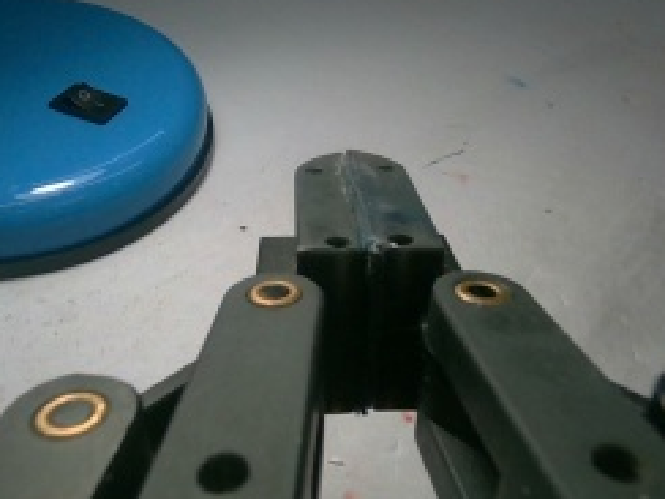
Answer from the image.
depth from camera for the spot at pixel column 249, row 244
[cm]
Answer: 20.2 centimeters, roughly.
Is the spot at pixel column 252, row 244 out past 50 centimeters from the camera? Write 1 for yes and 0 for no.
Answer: 0
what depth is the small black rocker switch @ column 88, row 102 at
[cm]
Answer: Its depth is about 19.9 centimeters.
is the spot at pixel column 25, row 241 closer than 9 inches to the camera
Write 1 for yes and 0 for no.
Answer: 1
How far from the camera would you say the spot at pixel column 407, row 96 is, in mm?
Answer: 282 millimeters or so.
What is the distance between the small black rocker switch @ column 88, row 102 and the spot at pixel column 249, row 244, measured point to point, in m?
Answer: Just about 0.073 meters.
